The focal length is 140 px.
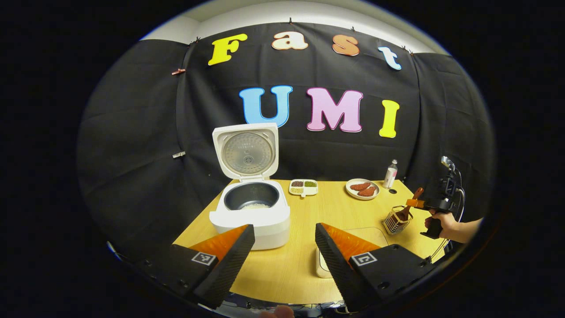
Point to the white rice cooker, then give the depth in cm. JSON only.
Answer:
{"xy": [251, 216], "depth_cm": 33.7}

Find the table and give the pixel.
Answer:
(287,269)

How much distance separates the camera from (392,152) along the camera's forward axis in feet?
2.56

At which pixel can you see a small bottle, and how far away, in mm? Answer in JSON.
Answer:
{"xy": [390, 168], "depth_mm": 648}

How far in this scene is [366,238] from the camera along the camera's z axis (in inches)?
14.78

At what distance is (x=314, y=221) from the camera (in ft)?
1.71

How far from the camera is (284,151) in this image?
89.3 cm

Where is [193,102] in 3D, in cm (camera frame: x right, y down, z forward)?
(-62.5, -47.3, 75.6)

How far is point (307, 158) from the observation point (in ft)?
2.94

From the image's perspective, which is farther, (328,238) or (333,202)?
(333,202)

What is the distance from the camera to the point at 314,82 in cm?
71.3

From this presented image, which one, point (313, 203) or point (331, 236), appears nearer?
point (331, 236)

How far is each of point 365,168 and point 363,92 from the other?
1.879ft

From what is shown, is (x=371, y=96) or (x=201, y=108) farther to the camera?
(x=201, y=108)

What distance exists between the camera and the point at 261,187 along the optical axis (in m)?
0.58

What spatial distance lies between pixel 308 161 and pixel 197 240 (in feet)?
2.59

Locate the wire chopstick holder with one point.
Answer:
(396, 219)

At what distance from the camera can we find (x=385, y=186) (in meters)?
0.69

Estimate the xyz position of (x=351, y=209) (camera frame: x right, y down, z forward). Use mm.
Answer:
(320, 251, 572)

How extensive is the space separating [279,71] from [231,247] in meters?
0.94

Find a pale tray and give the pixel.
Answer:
[322,260]

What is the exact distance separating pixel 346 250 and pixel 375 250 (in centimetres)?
2.5
